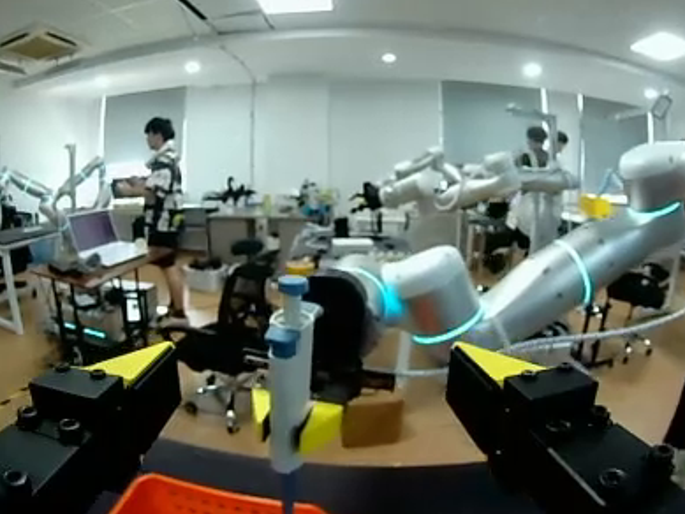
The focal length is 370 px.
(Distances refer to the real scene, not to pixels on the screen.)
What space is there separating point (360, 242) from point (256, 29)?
8.509 feet

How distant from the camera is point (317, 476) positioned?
0.512 meters

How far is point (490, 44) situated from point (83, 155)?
5.887m

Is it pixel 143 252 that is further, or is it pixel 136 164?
pixel 136 164

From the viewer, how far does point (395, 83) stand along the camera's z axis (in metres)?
4.587

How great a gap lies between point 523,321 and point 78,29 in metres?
3.851

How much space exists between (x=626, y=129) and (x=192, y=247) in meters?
7.069

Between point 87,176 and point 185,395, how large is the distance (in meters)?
2.060

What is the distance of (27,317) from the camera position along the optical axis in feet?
7.733

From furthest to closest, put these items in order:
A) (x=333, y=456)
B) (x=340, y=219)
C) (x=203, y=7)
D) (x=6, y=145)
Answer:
1. (x=6, y=145)
2. (x=203, y=7)
3. (x=340, y=219)
4. (x=333, y=456)

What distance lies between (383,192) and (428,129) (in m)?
3.549

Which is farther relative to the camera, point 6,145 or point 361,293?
point 6,145

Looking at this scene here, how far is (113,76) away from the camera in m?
3.684

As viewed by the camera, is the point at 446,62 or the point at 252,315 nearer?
the point at 252,315

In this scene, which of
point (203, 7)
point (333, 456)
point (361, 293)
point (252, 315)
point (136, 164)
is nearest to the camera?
point (361, 293)

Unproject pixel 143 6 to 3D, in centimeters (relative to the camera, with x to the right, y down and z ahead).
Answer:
(-160.3, -201.5, 221.3)

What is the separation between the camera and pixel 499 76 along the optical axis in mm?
4250

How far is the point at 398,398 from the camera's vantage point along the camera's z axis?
1513 mm

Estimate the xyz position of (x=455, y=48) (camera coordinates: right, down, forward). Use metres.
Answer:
(1.232, -2.134, 3.352)

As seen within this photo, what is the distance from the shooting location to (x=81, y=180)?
2.512 metres

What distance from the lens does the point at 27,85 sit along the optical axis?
10.190 ft

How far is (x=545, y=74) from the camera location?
389.0 centimetres

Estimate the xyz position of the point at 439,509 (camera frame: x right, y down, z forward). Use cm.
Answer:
(14.5, 36.7, 43.7)
